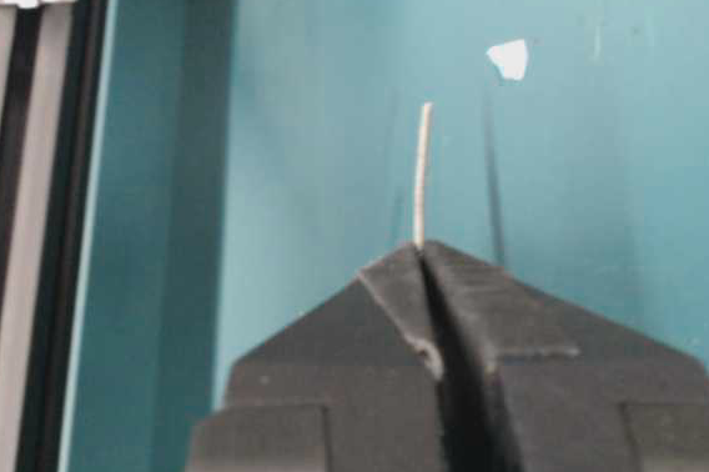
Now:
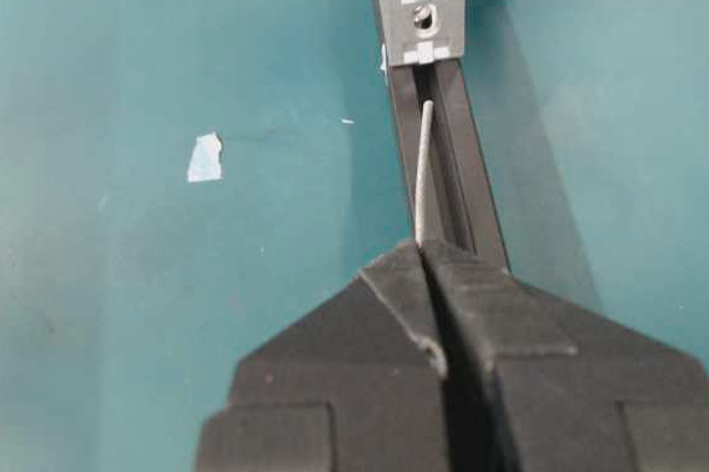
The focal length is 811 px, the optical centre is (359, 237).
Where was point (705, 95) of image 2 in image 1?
[426, 48]
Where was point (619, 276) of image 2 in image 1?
[252, 270]
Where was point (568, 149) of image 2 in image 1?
[249, 99]
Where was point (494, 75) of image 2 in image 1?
out of view
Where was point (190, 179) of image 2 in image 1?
out of view
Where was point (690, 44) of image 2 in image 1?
out of view
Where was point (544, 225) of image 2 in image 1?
[193, 195]
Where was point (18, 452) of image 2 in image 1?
out of view
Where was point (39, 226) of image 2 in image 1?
out of view
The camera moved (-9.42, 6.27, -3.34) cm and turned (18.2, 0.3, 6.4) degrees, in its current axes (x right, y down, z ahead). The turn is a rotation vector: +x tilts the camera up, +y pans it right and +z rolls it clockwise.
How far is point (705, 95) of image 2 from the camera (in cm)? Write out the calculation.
Same point in image 1: (426, 48)
Lens distortion: small
Without the rotation = (426, 48) rotated by (-18.2, -0.3, -6.4) degrees = (413, 303)
Disparity in x = 413 - 705 = -292 px
Pixels from centre = 413 - 359 = 54 px
Depth = (focal length * move right - pixels from centre * move ahead) / disparity = (811 * (-9.42) - 54 * (-3.34)) / (-292) = (-7639.62 - (-180.36)) / (-292) = -7459.26 / (-292) = 25.5 cm
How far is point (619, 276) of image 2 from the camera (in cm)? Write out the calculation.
Same point in image 1: (252, 270)
Lens distortion: small
Without the rotation = (252, 270) rotated by (-18.2, -0.3, -6.4) degrees = (260, 554)
Disparity in x = 260 - 619 = -359 px
Pixels from centre = 260 - 359 = -99 px
Depth = (focal length * move right - pixels from centre * move ahead) / disparity = (811 * (-9.42) - (-99) * (-3.34)) / (-359) = (-7639.62 - 330.66) / (-359) = -7970.28 / (-359) = 22.2 cm
